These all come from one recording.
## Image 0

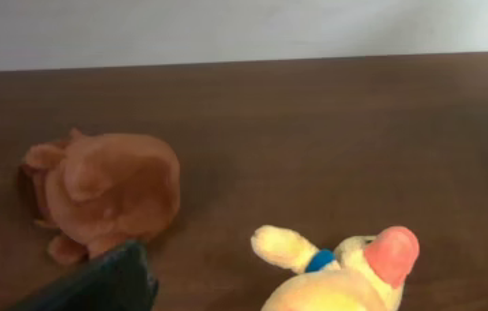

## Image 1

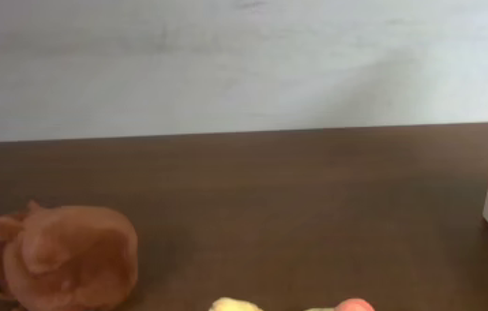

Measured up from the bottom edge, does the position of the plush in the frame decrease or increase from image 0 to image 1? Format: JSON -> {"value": "decrease"}
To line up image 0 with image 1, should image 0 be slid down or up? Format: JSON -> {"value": "down"}
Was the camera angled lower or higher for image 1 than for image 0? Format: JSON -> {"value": "higher"}
